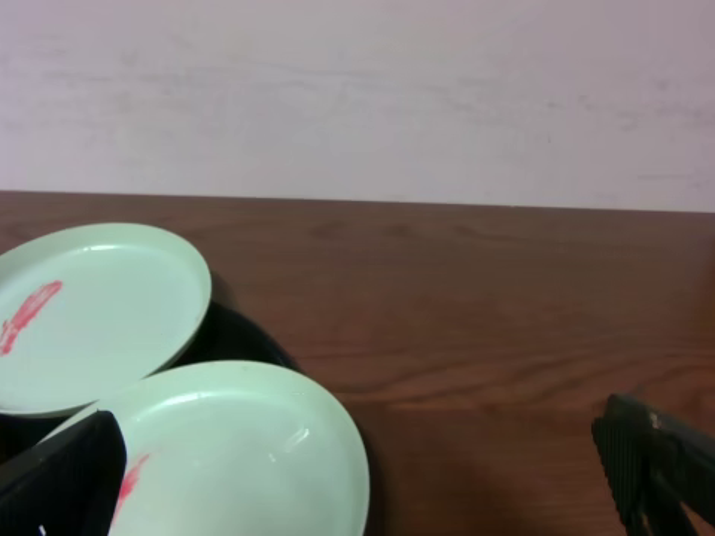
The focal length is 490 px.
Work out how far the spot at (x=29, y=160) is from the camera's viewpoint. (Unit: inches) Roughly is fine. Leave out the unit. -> 22
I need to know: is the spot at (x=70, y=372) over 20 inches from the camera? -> no
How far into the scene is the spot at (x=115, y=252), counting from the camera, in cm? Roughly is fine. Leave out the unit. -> 41
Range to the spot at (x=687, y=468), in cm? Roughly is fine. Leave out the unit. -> 7
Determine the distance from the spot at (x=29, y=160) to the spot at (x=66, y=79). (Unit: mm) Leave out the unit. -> 117
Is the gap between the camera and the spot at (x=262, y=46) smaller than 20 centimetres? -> no
